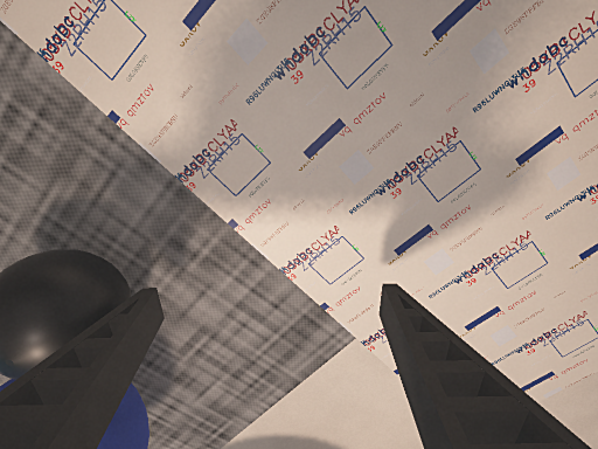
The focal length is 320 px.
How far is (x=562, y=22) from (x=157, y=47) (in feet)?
0.396

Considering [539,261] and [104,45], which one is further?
[539,261]

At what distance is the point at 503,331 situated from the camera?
0.462 ft

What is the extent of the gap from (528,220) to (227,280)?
11.8cm

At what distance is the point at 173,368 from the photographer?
148mm

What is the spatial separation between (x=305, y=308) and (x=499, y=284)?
0.264 feet

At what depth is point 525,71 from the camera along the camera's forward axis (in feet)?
0.326

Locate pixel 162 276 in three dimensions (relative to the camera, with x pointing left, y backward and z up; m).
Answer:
(0.055, -0.128, -0.021)

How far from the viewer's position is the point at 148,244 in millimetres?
122

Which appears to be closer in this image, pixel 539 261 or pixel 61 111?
pixel 61 111

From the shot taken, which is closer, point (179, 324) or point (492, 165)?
point (492, 165)

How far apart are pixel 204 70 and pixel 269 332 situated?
105 mm

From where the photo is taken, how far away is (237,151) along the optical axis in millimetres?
108

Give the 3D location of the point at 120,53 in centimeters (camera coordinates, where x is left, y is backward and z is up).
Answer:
(5.4, -9.6, 5.2)

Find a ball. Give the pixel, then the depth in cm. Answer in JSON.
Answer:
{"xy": [53, 304], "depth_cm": 9.1}

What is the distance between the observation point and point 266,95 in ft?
0.332

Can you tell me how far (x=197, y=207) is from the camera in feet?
0.382

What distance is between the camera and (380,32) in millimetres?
95
